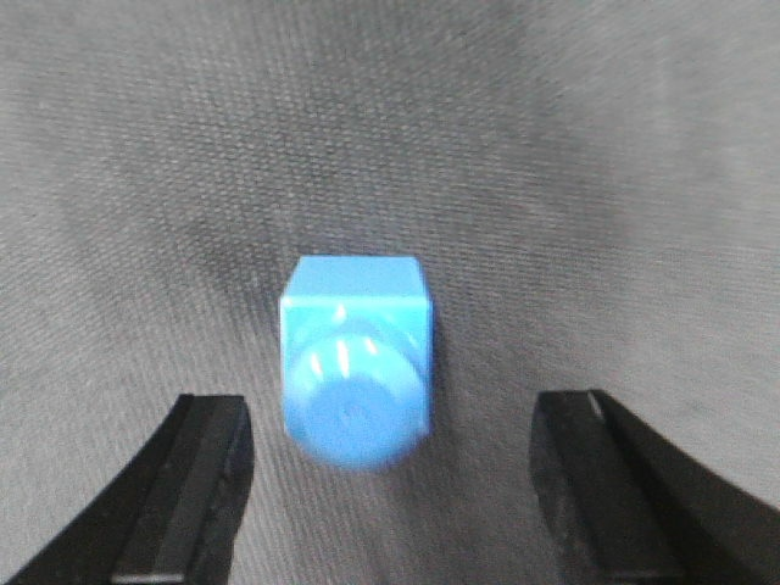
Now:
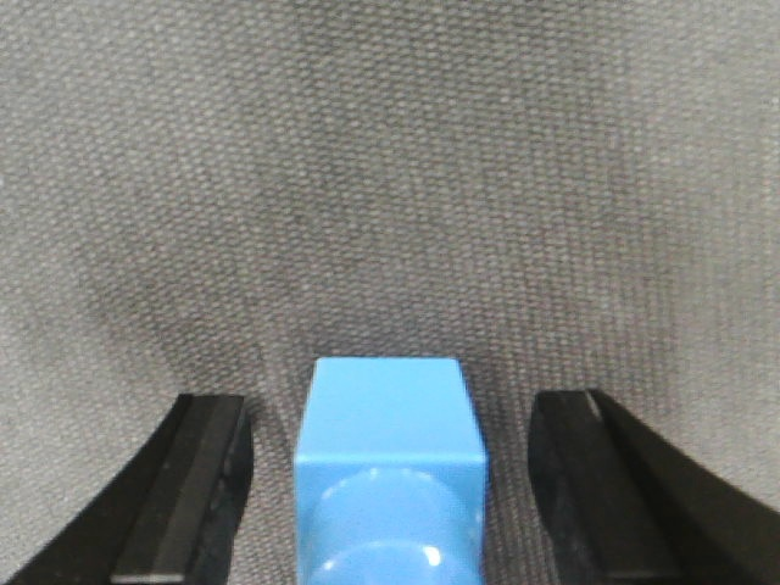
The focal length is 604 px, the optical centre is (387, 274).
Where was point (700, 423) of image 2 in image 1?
[614, 311]
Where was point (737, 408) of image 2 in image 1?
[644, 298]
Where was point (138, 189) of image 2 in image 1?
[155, 111]
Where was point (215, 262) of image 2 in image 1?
[217, 174]
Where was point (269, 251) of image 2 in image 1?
[261, 164]
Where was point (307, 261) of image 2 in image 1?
[292, 173]
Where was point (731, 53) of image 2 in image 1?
[624, 1]
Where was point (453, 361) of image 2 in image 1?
[412, 258]
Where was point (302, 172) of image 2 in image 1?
[288, 97]
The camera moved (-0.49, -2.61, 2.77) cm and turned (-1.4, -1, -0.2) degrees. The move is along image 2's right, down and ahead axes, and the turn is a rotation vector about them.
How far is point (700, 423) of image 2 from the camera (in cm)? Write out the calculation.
Match in image 1: (614, 311)
Lens distortion: small
Without the rotation = (614, 311) rotated by (1.4, 1, 0.2) degrees = (626, 297)
Shift in y = 297 - 423 = -126 px
Pixels from centre = 297 - 274 = 23 px
Depth = (focal length * move down - pixels from centre * move ahead) / shift = (604 * (-2.61) - 23 * 2.77) / (-126) = (-1576.44 - 63.71) / (-126) = -1640.15 / (-126) = 13.0 cm
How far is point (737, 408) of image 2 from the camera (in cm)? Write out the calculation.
Match in image 1: (644, 298)
Lens distortion: small
Without the rotation = (644, 298) rotated by (1.4, 1, 0.2) degrees = (656, 284)
Shift in y = 284 - 408 = -124 px
Pixels from centre = 284 - 274 = 10 px
Depth = (focal length * move down - pixels from centre * move ahead) / shift = (604 * (-2.61) - 10 * 2.77) / (-124) = (-1576.44 - 27.7) / (-124) = -1604.14 / (-124) = 12.9 cm
